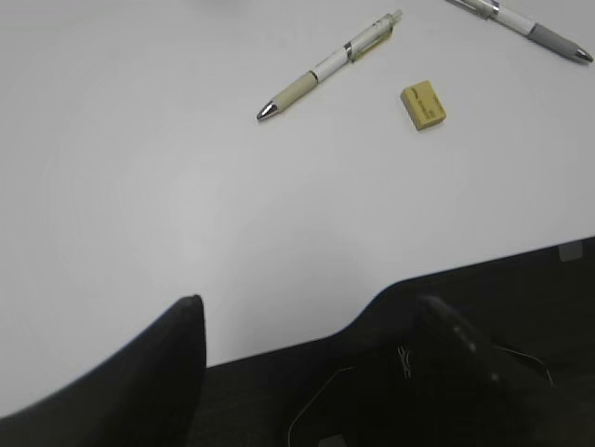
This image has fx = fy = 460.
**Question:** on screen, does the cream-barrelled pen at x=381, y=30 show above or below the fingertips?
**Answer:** above

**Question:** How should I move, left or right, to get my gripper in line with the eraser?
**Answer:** right

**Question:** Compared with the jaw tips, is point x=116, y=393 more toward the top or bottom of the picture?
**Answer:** bottom

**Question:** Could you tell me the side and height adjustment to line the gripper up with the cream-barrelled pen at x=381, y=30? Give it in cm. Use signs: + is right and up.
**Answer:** 6.1, 7.5

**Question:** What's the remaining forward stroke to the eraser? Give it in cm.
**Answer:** 24.7

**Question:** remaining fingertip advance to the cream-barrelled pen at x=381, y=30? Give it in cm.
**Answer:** 28.3

